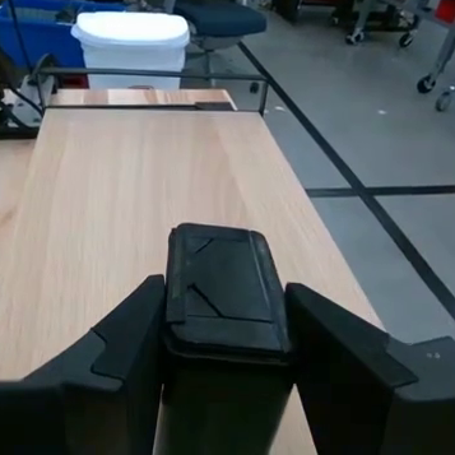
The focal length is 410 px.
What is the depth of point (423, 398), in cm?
5.4
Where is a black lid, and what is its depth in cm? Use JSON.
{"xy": [226, 315], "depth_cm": 9.3}
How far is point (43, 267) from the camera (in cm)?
22.4
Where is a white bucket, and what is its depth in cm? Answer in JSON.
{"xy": [129, 40], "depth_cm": 154.8}
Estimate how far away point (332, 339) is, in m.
0.08
